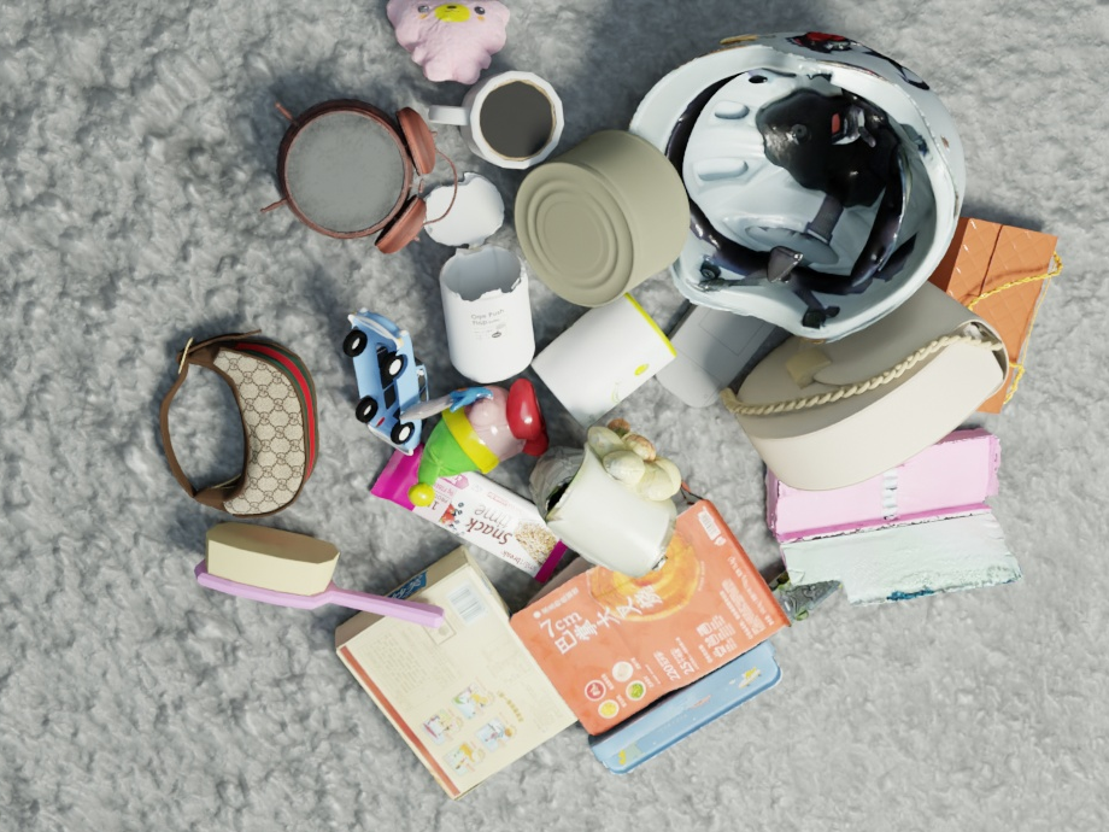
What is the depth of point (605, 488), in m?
0.93
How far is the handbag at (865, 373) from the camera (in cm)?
95.8
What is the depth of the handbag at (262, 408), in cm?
98.4
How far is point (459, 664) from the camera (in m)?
1.05
